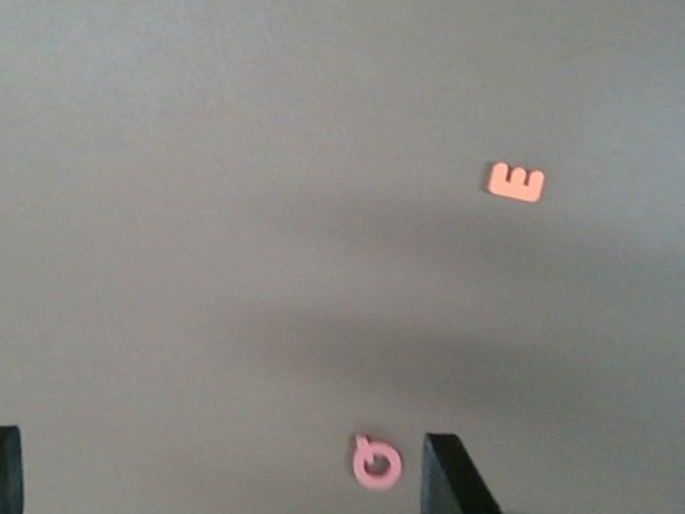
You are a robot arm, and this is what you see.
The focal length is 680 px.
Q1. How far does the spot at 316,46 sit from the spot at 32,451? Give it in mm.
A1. About 346 mm apart.

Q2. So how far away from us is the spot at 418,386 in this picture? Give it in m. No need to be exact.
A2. Looks like 0.48 m.

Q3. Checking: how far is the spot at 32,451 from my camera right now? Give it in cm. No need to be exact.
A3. It's about 48 cm away.

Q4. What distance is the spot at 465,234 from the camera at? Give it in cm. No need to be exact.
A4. 46 cm or so.

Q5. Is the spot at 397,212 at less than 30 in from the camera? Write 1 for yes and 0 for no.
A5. 1

